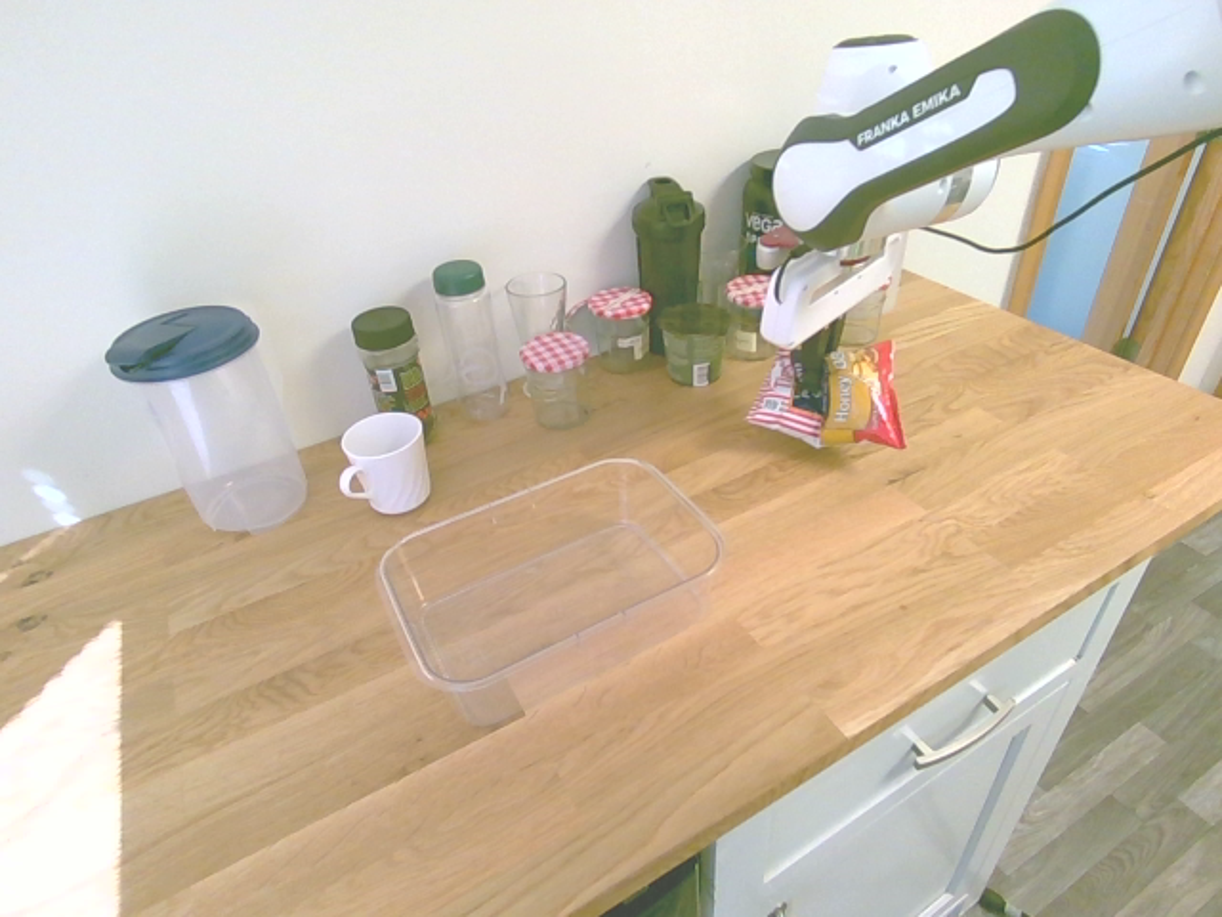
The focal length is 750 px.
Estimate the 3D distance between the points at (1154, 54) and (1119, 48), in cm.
1.6
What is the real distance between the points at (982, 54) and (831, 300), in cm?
31.7
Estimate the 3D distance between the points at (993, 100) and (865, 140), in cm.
9.0
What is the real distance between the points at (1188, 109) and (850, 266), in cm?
33.5
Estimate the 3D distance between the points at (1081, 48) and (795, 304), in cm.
31.7
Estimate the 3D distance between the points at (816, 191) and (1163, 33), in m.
0.215
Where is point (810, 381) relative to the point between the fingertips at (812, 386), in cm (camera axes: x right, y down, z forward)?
-0.7, -0.5, -1.7
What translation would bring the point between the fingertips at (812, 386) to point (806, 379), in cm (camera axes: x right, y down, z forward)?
-1.0, -0.7, -1.4
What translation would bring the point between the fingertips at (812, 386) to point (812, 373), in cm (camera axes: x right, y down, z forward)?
-0.7, -1.2, -2.6
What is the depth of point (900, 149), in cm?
48.3
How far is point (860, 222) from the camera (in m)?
0.542
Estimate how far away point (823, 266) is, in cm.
69.3
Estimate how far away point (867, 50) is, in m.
0.593
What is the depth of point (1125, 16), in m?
0.376
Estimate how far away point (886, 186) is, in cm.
50.0
